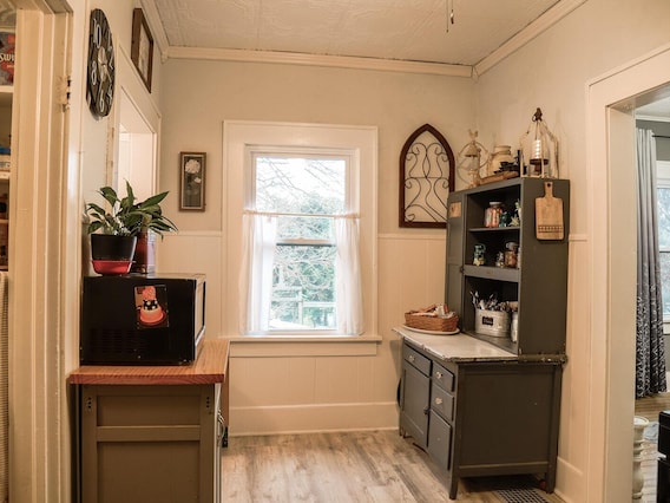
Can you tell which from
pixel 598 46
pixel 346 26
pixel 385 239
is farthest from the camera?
pixel 385 239

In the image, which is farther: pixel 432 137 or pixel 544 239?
pixel 432 137

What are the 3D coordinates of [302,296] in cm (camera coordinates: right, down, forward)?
(-24, 34, 343)

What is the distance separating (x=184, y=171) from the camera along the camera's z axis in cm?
321

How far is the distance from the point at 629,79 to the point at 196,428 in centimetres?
237

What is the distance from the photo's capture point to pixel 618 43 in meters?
2.23

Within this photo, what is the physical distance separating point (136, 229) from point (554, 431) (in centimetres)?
238

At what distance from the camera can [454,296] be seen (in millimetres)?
3259

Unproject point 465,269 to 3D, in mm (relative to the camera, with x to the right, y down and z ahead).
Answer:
(875, 123, 3121)

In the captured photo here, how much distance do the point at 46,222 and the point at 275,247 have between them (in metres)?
1.94

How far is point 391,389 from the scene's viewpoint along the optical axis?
3.45 metres

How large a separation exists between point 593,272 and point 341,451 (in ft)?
6.17

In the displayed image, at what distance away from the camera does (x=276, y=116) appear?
10.9ft

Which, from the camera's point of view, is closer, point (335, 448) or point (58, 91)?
point (58, 91)

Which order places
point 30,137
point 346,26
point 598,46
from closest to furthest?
1. point 30,137
2. point 598,46
3. point 346,26

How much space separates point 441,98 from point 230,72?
5.17 ft

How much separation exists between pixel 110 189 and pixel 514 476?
8.75ft

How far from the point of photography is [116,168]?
2100mm

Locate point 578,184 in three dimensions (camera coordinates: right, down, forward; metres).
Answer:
(1.30, -0.36, 2.49)

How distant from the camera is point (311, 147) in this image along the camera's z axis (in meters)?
3.36

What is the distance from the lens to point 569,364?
2.54 m

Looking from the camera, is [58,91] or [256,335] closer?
[58,91]

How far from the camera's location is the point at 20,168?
1434 mm
